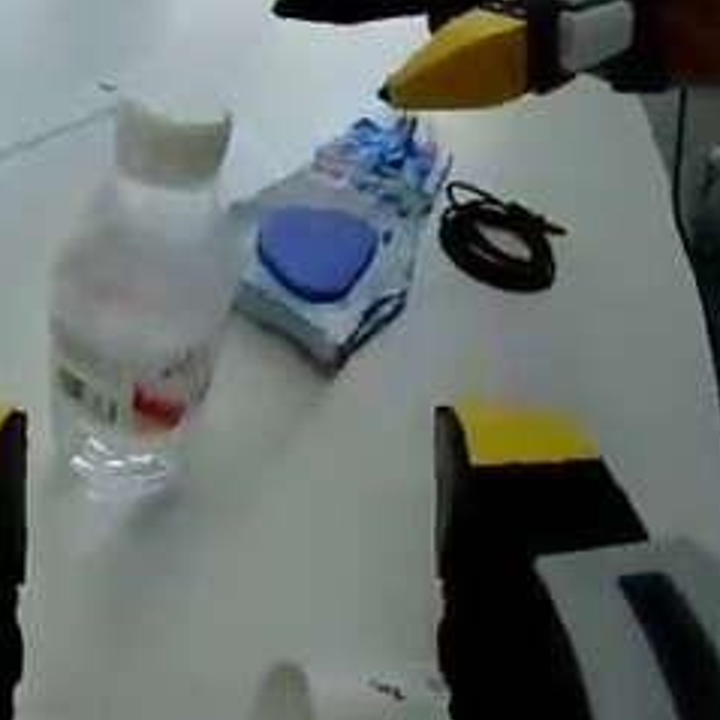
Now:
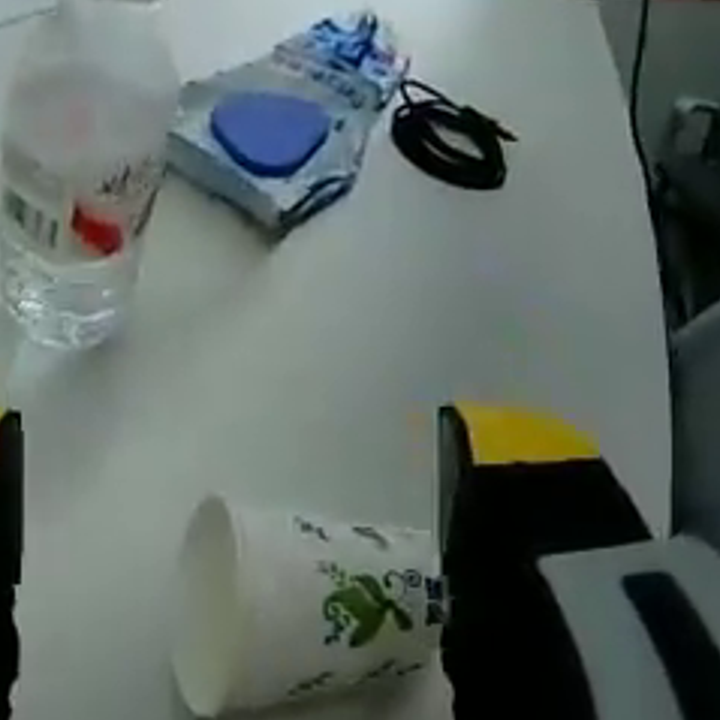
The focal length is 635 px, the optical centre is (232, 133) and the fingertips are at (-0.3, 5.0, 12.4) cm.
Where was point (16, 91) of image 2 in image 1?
[63, 268]
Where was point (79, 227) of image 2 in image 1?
[140, 407]
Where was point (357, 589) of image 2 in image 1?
out of view
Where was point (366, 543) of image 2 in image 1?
[436, 696]
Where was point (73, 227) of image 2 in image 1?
[134, 407]
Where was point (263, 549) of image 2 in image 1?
[341, 713]
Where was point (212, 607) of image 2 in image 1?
out of view
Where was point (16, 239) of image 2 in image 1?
[74, 413]
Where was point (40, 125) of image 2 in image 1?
[92, 307]
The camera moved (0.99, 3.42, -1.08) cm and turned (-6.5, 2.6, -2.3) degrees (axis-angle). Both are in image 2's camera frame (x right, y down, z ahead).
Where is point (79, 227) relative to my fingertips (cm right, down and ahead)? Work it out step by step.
Same point in image 1: (140, 407)
Lens distortion: too large to triangulate
Depth by eye ≈ 21.1 cm
Right of the camera = (x − centre x) × depth ÷ focal length = (79 − 232) × 21.1 ÷ 635 = -5.1 cm
Down from the camera = (y − centre y) × depth ÷ focal length = (227 − 133) × 21.1 ÷ 635 = 3.1 cm
From the fingertips = (right, down, depth) − fingertips = (-5.1, 3.1, 21.1) − (-0.3, 5.0, 12.4) = (-4.8, -1.9, 8.7) cm
Between the fingers? no
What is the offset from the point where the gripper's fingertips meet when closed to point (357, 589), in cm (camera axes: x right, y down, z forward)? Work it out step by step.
Same point in image 1: out of view, so can't triangulate
Depth by eye ≈ 14.0 cm
Right of the camera ≈ 3.5 cm
Down from the camera ≈ 12.6 cm
From the fingertips = (right, down, depth) − fingertips = (3.5, 12.6, 14.0) − (-0.3, 5.0, 12.4) = (3.8, 7.6, 1.6) cm
Between the fingers? no
